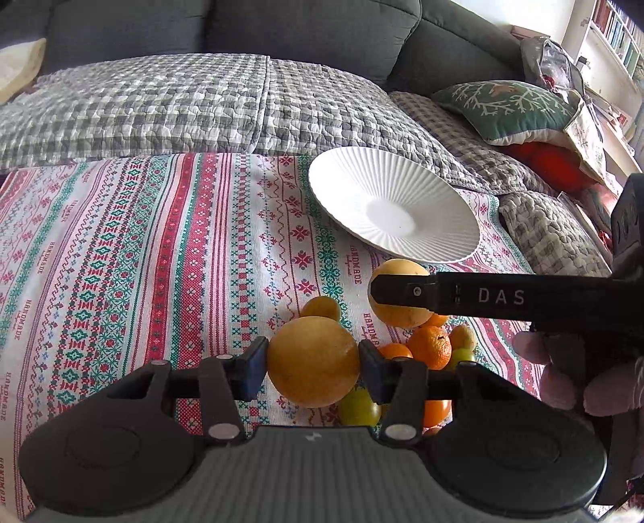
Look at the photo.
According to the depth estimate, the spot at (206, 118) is 33.8 cm from the camera.
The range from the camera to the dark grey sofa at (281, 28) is 61.0 cm.
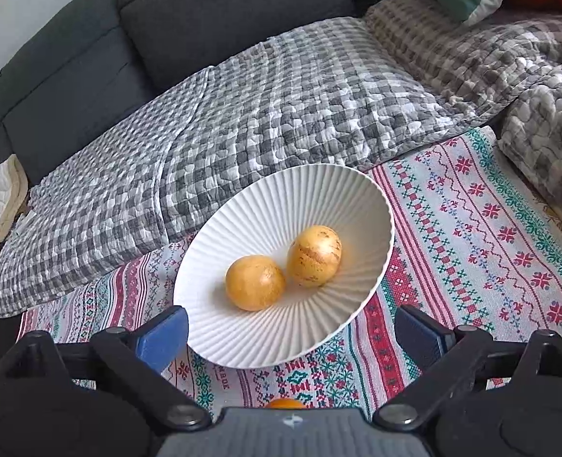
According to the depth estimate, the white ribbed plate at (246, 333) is 29.1 cm from the camera.
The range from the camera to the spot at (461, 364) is 7.3 cm.
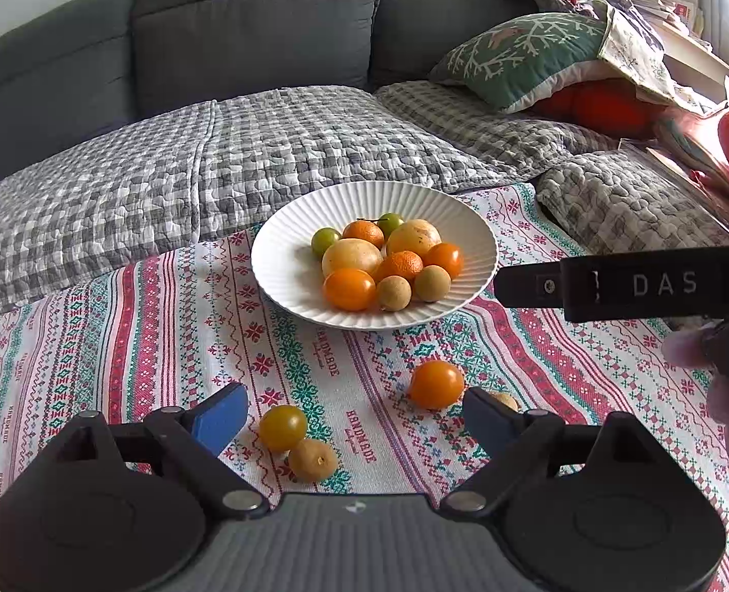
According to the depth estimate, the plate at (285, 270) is 32.3 cm from the camera.
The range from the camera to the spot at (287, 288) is 29.9 cm.
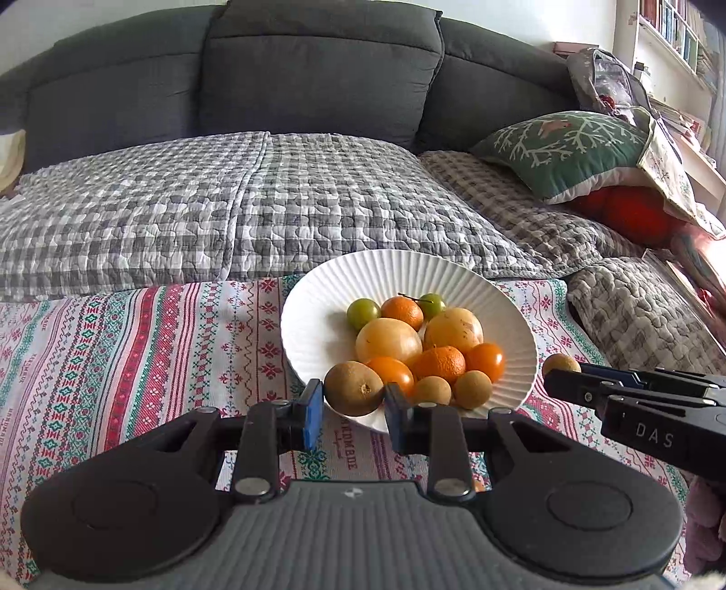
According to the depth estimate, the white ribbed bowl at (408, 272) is 34.0 cm from the camera.
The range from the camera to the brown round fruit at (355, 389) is 14.5 cm.
